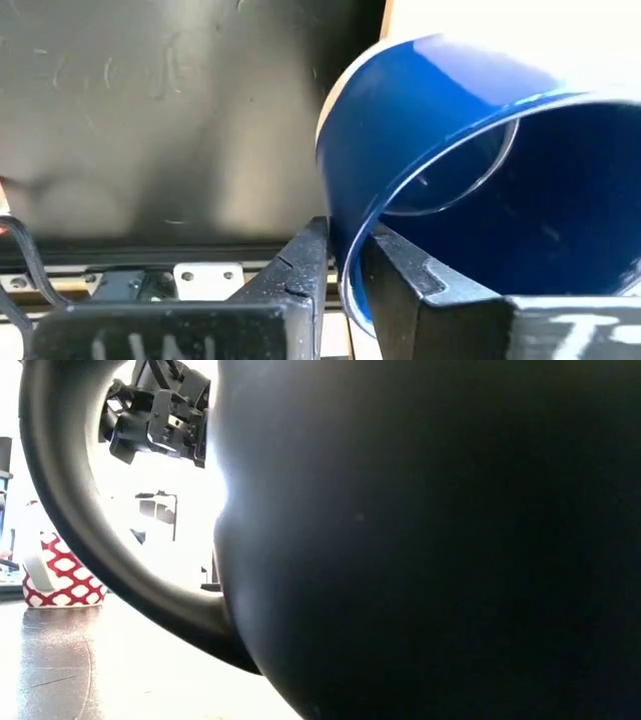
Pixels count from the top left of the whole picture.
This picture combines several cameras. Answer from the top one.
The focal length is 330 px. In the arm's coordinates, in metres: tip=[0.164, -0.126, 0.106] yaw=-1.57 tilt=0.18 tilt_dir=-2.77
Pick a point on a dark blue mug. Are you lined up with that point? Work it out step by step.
Dark blue mug: at (441, 130)
Where the gripper would land: (351, 236)
Error right in the image ≈ 0.018 m
Error up in the image ≈ 0.043 m
Image right, in the arm's axes = (cos(yaw), sin(yaw)) = (cos(-1.57), sin(-1.57)) = (0.001, -1.000)
Image up, in the arm's axes = (-sin(yaw), cos(yaw)) = (1.000, 0.001)
Move = error right * image right + error up * image up = 0.018 * (0.001, -1.000) + 0.043 * (1.000, 0.001) = (0.043, -0.018) m
Target = tip + move = (0.164, -0.126) + (0.043, -0.018) = (0.207, -0.144) m
Length of the move = sqrt(0.043^2 + (-0.018)^2) = 0.047 m
Lined up (within 0.02 m)? 0.047 >= 0.02, so no
